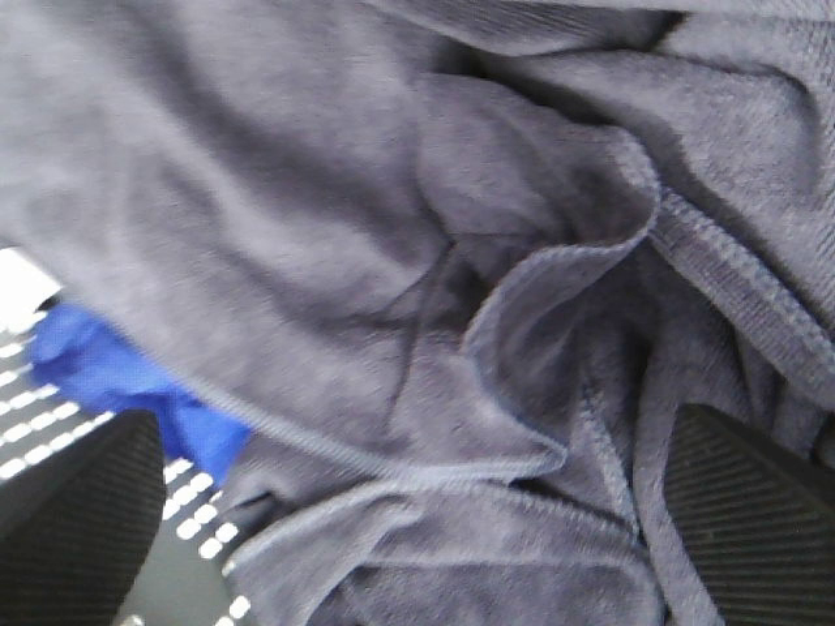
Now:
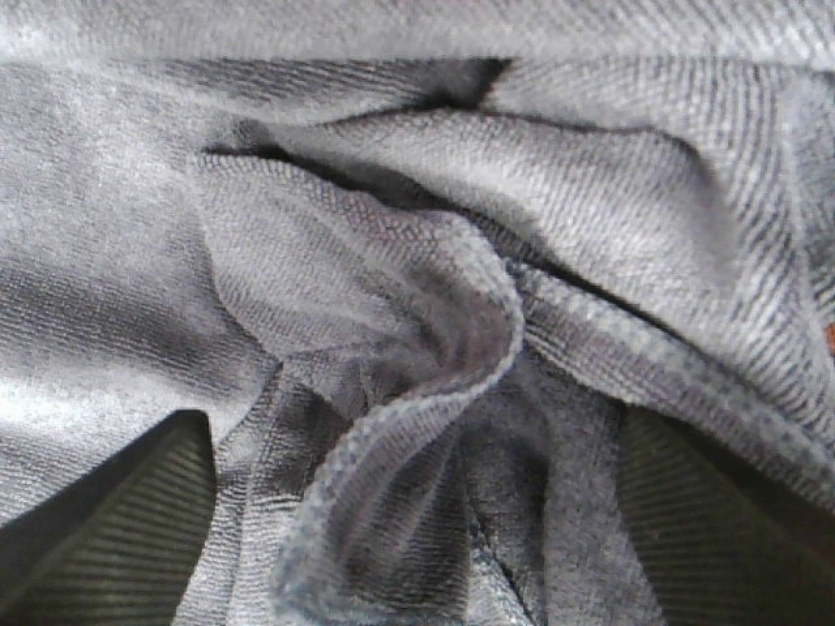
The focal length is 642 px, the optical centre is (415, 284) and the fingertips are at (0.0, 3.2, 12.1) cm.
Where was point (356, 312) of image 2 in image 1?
[521, 206]
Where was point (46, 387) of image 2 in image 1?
[289, 232]
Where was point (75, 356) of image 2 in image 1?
[311, 212]
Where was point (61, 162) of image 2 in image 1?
[328, 70]
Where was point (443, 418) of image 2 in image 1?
[583, 281]
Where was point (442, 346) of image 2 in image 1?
[584, 238]
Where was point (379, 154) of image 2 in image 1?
[569, 80]
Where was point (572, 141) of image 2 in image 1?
[719, 76]
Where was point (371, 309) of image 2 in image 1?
[533, 205]
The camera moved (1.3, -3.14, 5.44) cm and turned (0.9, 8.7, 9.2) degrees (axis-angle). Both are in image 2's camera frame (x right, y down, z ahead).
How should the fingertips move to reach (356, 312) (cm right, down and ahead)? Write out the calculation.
Same point in image 1: (521, 206)
Lens distortion: small
Corrected for the turn = (521, 206) rotated by (-0.9, -8.7, -9.2) degrees = (410, 209)
Parallax in y = 209 - 312 = -103 px
Pixels from centre = 209 - 284 = -75 px
Depth = (focal length × move down - pixels from centre × move ahead) / parallax = (642 × (-3.14) - (-75) × 5.44) / (-103) = (-2015.88 - (-408)) / (-103) = -1607.88 / (-103) = 15.6 cm
Right of the camera = (x - centre x) × depth / focal length = (356 - 415) × 15.6 / 642 = -1.4 cm
Down from the camera = (y - centre y) × depth / focal length = (312 - 284) × 15.6 / 642 = 0.7 cm
From the fingertips = (right, down, depth) - fingertips = (-1.4, 0.7, 15.6) - (0.0, 3.2, 12.1) = (-1.4, -2.5, 3.5) cm
Between the fingers? no
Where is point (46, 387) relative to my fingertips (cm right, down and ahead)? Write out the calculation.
Same point in image 1: (289, 232)
Lens distortion: small
Corrected for the turn = (289, 232) rotated by (-0.9, -8.7, -9.2) degrees = (178, 270)
Parallax in x = 178 - 46 = 132 px
Pixels from centre = 178 - 415 = -237 px
Depth = (focal length × move right - pixels from centre × move ahead) / parallax = (642 × 1.3 - (-237) × 5.44) / 132 = (834.6 - (-1289.28)) / 132 = 2123.88 / 132 = 16.1 cm
Right of the camera ≈ -9.1 cm
Down from the camera ≈ 2.6 cm
From the fingertips = (right, down, depth) - fingertips = (-9.1, 2.6, 16.1) - (0.0, 3.2, 12.1) = (-9.1, -0.6, 4.0) cm
Between the fingers? no
